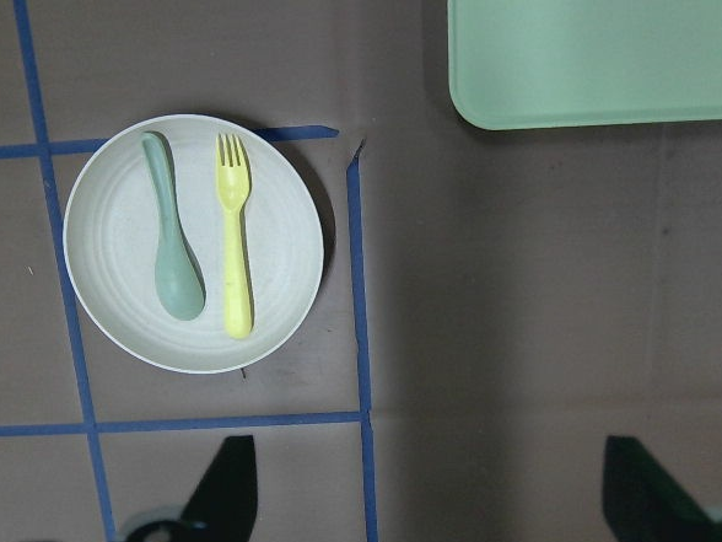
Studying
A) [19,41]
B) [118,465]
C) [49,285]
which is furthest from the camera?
[118,465]

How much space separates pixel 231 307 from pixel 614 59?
1.143 ft

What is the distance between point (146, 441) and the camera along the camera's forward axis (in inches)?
19.36

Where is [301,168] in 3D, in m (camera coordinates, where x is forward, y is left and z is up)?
(0.443, 0.046, 0.080)

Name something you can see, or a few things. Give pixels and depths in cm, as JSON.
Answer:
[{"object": "pale-yellow fork", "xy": [232, 253], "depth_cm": 44.7}]

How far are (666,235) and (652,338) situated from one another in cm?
8.6

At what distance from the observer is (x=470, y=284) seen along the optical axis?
0.458 m

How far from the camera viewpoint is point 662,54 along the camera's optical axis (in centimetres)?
41.7

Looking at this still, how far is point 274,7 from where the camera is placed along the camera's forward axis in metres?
0.418

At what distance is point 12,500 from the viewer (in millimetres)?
506

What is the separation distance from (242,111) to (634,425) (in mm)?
414

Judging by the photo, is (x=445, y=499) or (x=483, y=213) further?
(x=445, y=499)

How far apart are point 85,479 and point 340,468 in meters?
0.223

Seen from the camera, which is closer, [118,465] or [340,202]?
[340,202]

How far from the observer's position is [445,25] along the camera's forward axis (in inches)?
16.44

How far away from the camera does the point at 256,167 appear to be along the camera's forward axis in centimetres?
43.6

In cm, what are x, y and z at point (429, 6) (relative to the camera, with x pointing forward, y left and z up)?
(41.5, -5.0, 19.4)

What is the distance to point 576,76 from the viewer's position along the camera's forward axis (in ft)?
1.380
